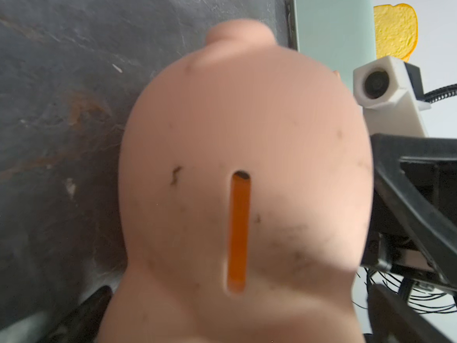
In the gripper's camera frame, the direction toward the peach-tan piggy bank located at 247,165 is up.
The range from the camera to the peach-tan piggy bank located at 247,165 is 7.1cm.
